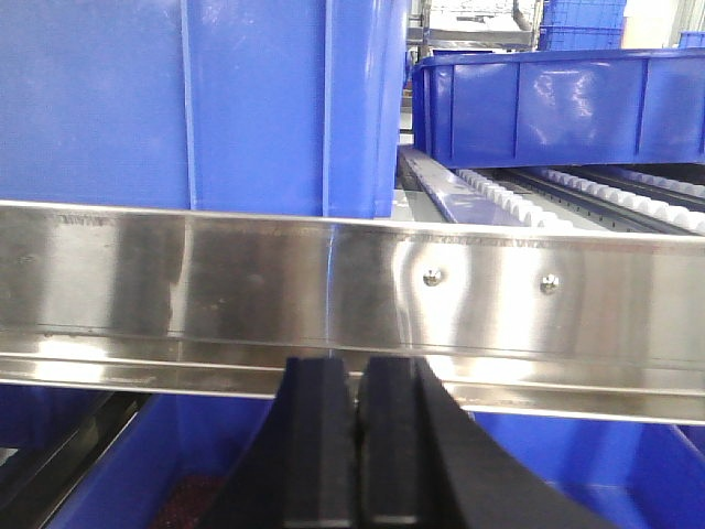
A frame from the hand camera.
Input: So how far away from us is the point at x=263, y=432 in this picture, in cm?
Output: 9 centimetres
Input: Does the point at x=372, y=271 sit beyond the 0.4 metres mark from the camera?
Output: No
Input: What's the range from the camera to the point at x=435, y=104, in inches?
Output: 34 inches
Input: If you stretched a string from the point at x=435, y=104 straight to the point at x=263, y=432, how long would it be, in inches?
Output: 33 inches
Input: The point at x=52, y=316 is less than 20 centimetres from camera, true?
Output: No
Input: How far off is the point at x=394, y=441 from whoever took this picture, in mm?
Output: 88 millimetres
